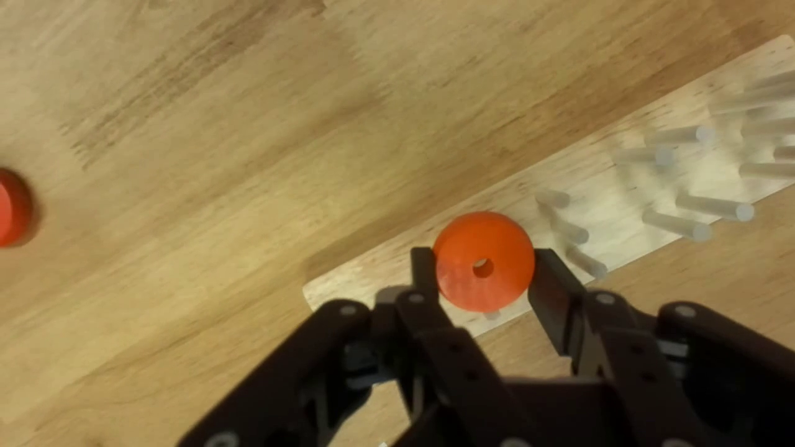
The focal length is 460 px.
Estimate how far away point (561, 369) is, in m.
0.206
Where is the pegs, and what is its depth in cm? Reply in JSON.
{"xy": [713, 207], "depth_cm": 17.2}
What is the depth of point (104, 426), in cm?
22.1
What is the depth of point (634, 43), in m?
0.186
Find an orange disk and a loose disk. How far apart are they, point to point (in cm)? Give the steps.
Orange disk: pixel (484, 243), depth ≈ 15.8 cm
Loose disk: pixel (13, 208), depth ≈ 20.0 cm
Difference in the image plane ≈ 19.9 cm
Depth difference = 20.0 - 15.8 = 4.2 cm
Straight-line distance = sqrt(difference in the image plane^2 + depth difference^2) = sqrt(19.9^2 + 4.2^2) = 20.3 cm
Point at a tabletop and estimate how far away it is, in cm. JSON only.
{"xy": [218, 93], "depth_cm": 19.8}
